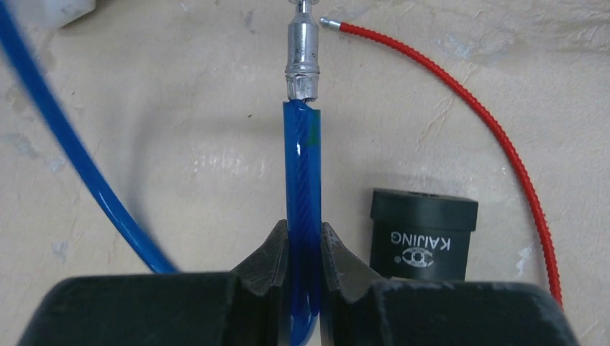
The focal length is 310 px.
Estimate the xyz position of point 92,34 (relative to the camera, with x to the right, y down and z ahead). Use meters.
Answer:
(-0.174, -0.113, 0.246)

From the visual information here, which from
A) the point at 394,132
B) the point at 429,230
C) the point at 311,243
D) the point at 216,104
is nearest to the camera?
the point at 311,243

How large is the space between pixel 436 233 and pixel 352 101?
97 millimetres

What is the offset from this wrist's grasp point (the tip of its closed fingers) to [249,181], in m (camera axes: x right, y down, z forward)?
(-0.040, -0.023, 0.069)

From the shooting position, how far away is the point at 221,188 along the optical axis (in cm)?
22.1

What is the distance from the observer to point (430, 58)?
0.642 ft

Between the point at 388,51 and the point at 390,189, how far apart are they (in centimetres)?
8.9

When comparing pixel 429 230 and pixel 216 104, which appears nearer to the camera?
pixel 429 230

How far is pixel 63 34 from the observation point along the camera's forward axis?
25.1cm

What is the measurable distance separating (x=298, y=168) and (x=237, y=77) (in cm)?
14.3

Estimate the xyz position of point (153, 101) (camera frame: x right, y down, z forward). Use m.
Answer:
(-0.118, -0.057, 0.234)

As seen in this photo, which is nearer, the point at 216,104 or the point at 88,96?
the point at 216,104

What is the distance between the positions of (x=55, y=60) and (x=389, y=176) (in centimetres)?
28.1

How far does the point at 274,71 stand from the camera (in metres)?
0.216

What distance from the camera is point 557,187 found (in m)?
0.181

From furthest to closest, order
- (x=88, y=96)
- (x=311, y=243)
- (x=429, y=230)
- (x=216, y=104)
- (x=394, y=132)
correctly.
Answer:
(x=88, y=96)
(x=216, y=104)
(x=394, y=132)
(x=429, y=230)
(x=311, y=243)

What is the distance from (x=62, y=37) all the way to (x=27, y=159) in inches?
4.12

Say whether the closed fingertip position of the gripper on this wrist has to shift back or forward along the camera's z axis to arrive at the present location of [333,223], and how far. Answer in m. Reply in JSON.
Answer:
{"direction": "forward", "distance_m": 0.057}

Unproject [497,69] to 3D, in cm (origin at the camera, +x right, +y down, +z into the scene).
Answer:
(11.4, -6.5, 18.8)

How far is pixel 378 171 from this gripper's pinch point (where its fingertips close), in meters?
0.075

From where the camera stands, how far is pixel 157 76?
233 mm

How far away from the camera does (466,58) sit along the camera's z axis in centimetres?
19.2

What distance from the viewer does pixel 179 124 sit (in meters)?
0.229

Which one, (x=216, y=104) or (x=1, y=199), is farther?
(x=1, y=199)

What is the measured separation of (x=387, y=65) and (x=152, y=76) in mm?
173

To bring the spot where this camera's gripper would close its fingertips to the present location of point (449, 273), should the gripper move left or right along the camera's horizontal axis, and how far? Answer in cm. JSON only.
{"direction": "right", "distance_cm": 7.8}

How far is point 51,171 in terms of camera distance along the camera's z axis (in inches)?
9.87
